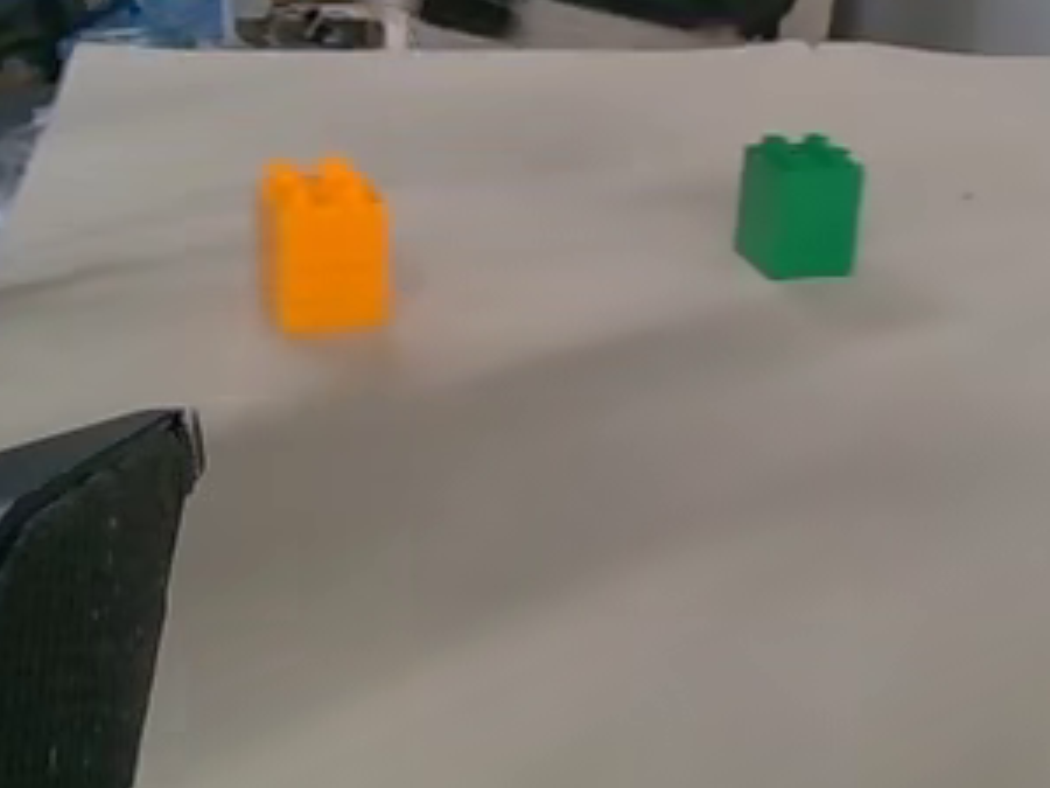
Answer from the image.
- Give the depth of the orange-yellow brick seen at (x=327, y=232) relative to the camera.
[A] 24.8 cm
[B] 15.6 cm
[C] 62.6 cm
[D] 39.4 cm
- [D]
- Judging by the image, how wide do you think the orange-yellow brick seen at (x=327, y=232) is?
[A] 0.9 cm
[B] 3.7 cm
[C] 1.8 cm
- [B]
